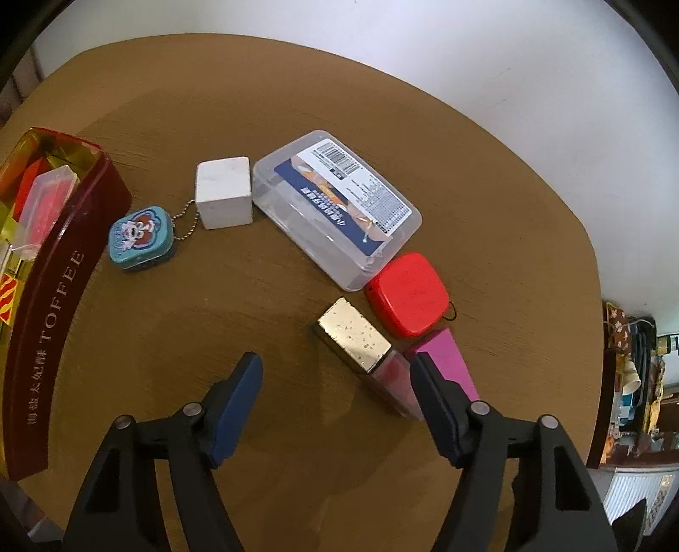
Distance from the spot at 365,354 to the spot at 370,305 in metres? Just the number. 0.035
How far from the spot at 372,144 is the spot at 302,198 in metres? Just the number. 0.109
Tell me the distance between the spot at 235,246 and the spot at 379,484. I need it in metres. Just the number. 0.168
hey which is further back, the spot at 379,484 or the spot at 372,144 spot at 372,144
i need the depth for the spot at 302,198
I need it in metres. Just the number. 0.128
